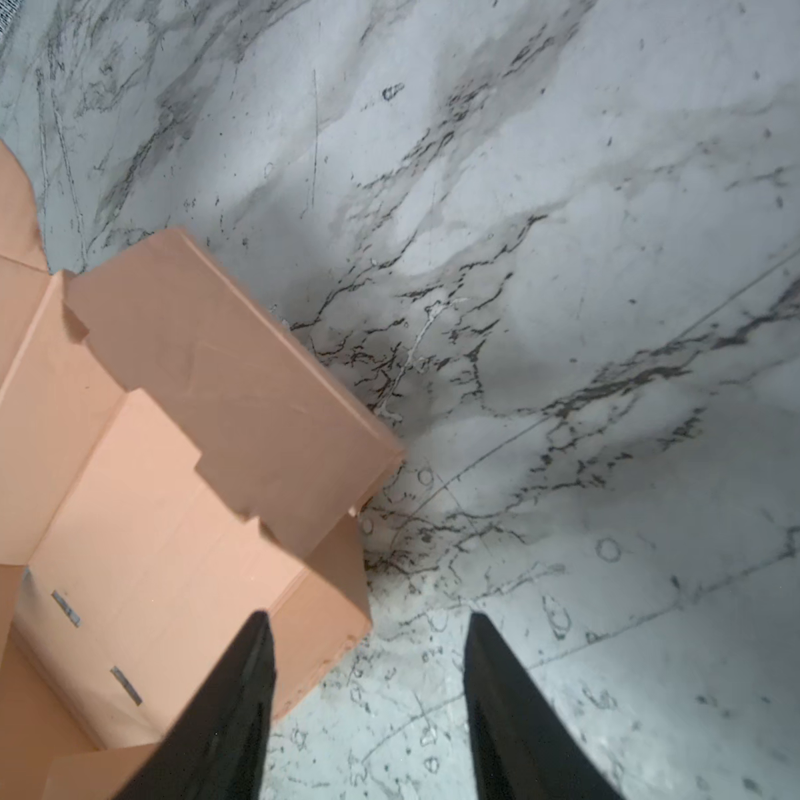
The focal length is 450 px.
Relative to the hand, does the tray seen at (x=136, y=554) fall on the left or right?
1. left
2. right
1.

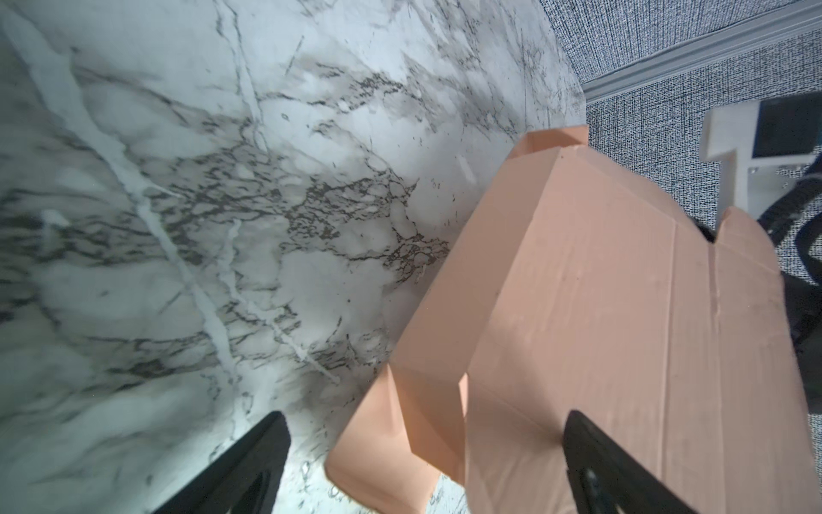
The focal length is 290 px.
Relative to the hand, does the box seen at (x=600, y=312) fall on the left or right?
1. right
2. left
1.

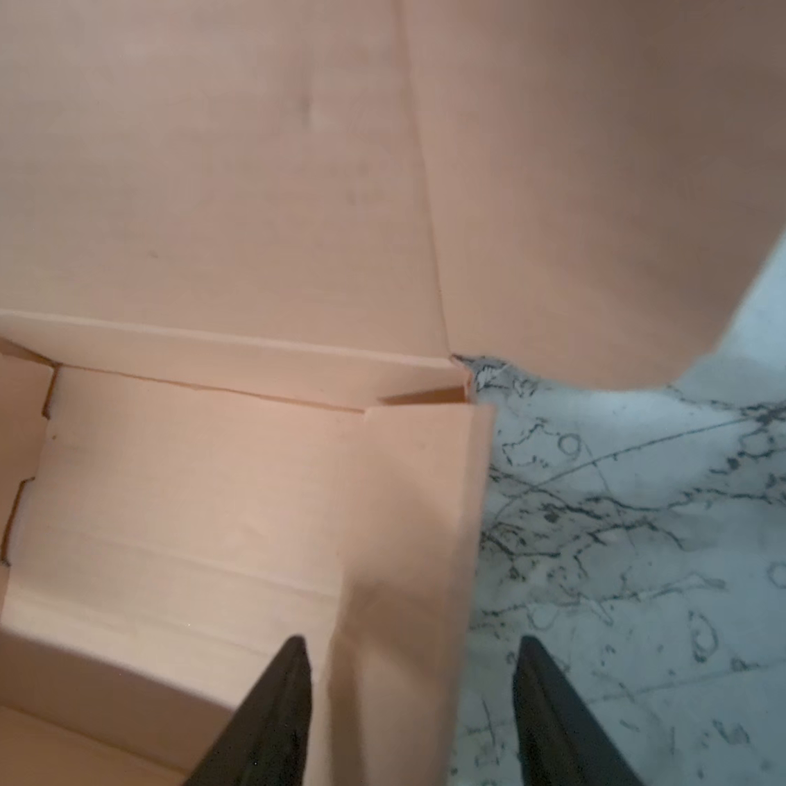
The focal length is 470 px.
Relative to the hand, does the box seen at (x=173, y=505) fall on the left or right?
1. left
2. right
1.

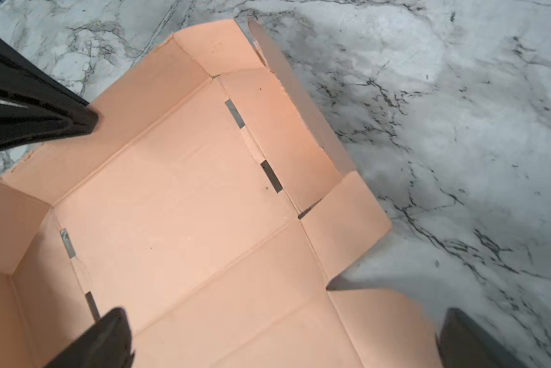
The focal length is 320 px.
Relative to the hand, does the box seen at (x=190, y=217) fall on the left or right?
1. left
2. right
1.

